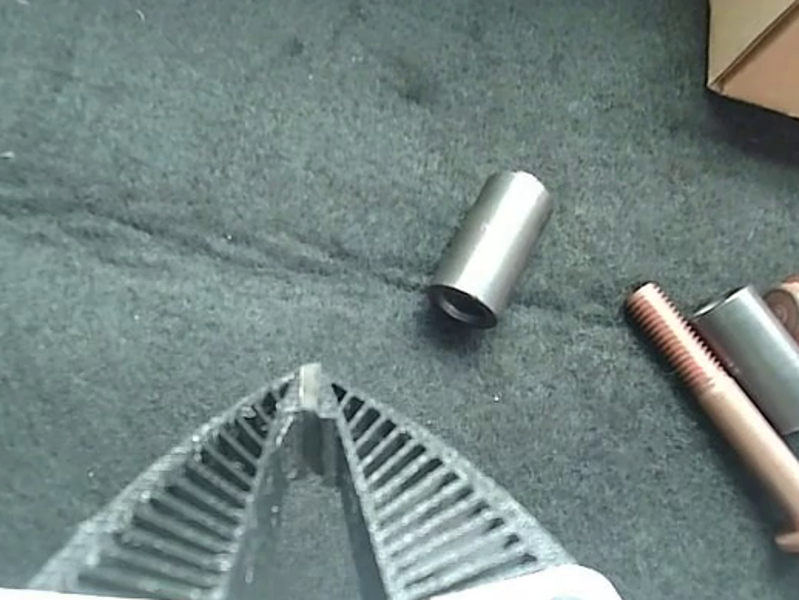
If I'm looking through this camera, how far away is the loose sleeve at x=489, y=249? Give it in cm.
15.3cm from the camera.
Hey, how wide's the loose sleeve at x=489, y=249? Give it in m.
Something like 0.017m.
